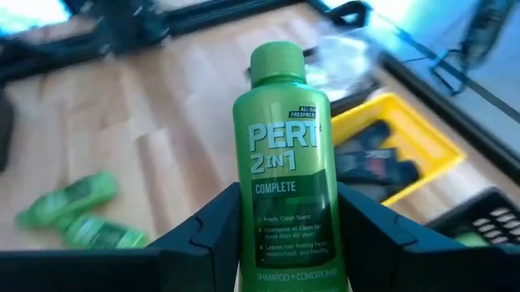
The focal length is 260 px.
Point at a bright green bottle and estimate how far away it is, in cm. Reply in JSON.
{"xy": [291, 258], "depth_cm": 8.1}
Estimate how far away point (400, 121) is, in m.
0.33
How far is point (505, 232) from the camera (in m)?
0.26
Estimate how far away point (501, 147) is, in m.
0.33
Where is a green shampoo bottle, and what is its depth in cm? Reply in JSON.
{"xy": [93, 191], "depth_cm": 29.8}
